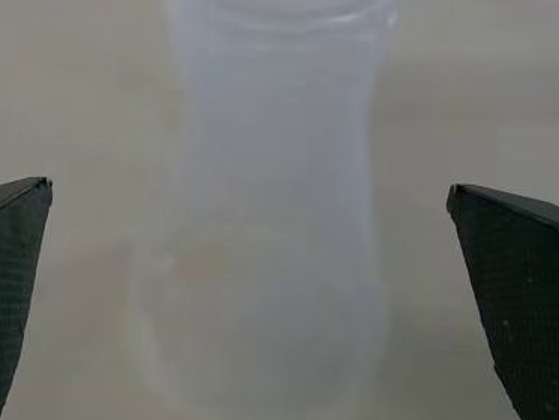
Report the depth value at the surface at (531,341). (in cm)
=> around 8.3 cm
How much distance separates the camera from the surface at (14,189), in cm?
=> around 8.4 cm
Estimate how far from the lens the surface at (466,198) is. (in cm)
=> around 9.9 cm
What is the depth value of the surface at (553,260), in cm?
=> around 7.7 cm
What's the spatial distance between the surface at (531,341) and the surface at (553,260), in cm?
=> around 1.3 cm
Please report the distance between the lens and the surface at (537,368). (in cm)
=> around 8.2 cm
